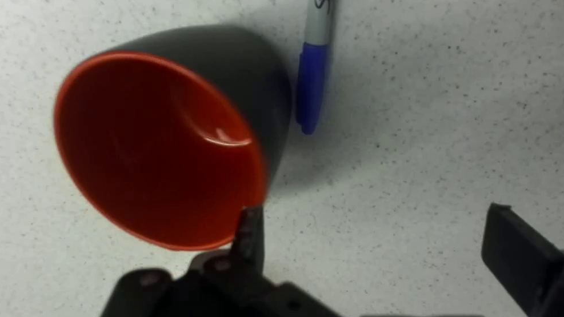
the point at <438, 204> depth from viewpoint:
25.5 centimetres.
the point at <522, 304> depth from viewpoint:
13.2 centimetres.
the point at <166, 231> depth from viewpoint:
18.5 centimetres.
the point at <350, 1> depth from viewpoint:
20.7 centimetres.
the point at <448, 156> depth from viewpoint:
23.8 centimetres.
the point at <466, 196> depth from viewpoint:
24.9 centimetres.
